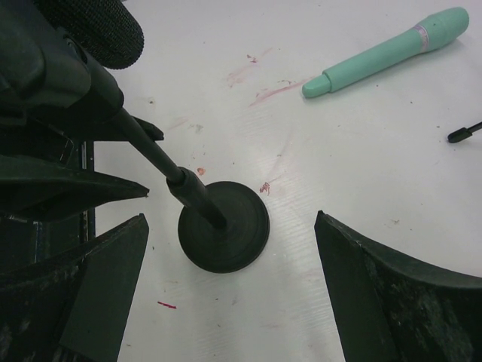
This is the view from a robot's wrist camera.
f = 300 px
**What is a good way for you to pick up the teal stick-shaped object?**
Grip gently across its middle.

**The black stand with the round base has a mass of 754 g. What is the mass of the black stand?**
The black stand has a mass of 754 g.

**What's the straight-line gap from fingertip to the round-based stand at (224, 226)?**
Approx. 20.1 cm.

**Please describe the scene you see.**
A black stand with a round base rests on a white surface marked with reddish smudges. A teal stick-shaped object lies towards the upper right, and the tip of a thin black object shows at the right edge. Dark gripper fingers reach in from the bottom of the view.

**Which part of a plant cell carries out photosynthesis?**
The chloroplast

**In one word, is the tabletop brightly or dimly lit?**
Brightly

